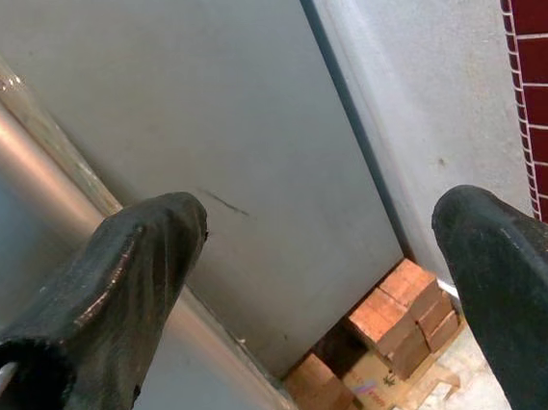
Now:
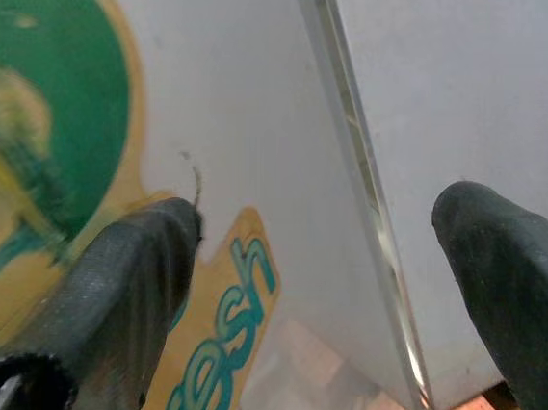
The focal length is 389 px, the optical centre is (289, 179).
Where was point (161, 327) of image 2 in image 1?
on the gripper
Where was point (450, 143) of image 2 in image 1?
[144, 161]
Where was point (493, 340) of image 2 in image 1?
on the gripper
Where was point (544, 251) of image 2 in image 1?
on the gripper
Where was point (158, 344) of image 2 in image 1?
on the gripper
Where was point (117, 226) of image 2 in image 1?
on the gripper
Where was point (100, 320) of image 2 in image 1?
on the gripper
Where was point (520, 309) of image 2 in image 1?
on the gripper
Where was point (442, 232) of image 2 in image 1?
on the gripper
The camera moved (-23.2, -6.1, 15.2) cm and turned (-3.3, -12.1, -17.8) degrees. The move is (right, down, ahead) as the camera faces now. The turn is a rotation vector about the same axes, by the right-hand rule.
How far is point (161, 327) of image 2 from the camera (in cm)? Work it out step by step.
Same point in image 1: it moves with the camera, so can't triangulate
Depth ≈ 8.1 cm
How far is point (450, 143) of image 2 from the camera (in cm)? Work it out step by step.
Same point in image 1: (144, 161)
Lens distortion: small
With the camera's turn undone = (144, 161) rotated by (3.3, 12.1, 17.8) degrees = (245, 111)
Shift in x = 245 - 450 = -205 px
Pixels from centre = 245 - 289 = -44 px
Depth = (focal length × move right - pixels from centre × move ahead) / shift = (389 × (-23.2) - (-44) × 15.2) / (-205) = (-9024.8 - (-668.8)) / (-205) = -8356 / (-205) = 40.8 cm
